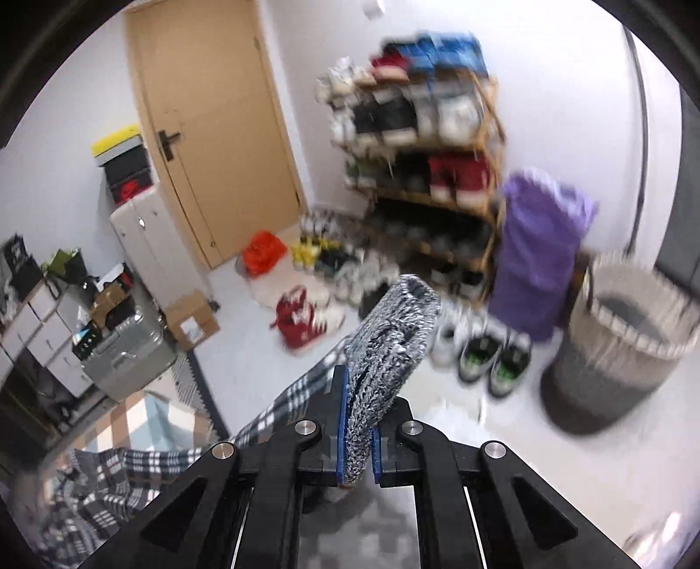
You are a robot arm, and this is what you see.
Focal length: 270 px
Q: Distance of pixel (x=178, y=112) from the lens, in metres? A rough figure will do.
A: Around 1.08 metres
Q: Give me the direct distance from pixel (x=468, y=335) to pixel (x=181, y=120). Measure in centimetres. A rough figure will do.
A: Around 194 centimetres
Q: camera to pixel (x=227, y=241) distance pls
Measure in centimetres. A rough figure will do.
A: Around 174 centimetres
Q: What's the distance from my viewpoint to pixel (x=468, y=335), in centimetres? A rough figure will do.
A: Around 86 centimetres
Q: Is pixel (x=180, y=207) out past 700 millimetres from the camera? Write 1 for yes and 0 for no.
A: 1
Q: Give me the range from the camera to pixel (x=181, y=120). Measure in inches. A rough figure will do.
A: Around 44 inches
